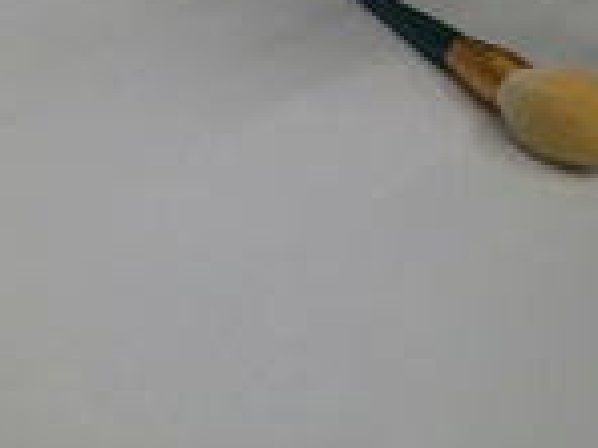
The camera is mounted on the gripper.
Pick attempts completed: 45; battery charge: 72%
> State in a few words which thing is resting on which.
Brush on a pale grey surface
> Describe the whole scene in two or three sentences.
A brush with a dark handle, a gold-brown collar and a rounded, pale yellow head lies at the top right, partly cut off by the edge of the photo. The rest of the view is a plain, pale grey surface with nothing else on it.
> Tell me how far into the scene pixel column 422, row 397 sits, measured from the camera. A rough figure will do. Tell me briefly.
The camera is 25 centimeters from pixel column 422, row 397.
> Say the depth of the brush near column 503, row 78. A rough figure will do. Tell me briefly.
The depth is 40 centimeters.
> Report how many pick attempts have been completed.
45 pick attempts have been completed.
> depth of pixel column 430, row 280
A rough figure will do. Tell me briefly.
It's 30 centimeters away.
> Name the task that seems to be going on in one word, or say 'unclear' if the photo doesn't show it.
Unclear
